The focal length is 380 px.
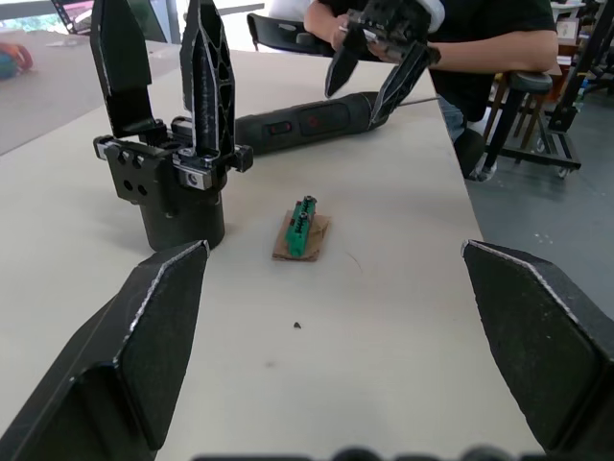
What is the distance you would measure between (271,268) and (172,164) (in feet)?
0.262

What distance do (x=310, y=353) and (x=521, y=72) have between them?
90.1cm

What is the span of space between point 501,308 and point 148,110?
209 mm

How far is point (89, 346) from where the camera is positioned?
61mm

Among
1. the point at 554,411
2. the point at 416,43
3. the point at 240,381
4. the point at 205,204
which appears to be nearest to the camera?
the point at 554,411

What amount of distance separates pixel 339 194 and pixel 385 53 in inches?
7.07

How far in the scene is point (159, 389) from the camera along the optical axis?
0.071 meters

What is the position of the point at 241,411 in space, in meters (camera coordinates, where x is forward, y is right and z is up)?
(0.152, -0.025, -0.075)

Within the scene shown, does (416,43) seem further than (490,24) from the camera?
No

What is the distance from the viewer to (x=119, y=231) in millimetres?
249

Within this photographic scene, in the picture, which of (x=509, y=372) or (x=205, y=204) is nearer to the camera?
(x=509, y=372)

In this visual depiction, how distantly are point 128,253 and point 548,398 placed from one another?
0.224m

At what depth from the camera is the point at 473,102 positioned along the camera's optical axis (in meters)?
0.954

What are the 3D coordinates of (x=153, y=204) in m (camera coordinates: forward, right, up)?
(0.200, -0.079, 0.011)

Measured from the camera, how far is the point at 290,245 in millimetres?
230

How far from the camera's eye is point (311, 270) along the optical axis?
0.738 feet

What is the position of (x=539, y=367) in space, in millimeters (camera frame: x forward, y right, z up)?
(70, 44, -27)

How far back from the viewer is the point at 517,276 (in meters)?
0.077

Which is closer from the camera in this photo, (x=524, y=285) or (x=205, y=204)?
(x=524, y=285)

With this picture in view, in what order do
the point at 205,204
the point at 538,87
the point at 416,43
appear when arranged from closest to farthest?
the point at 205,204, the point at 416,43, the point at 538,87

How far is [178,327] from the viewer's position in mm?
81

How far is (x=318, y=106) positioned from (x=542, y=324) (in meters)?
0.320

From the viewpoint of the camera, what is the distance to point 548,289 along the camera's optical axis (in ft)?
0.228
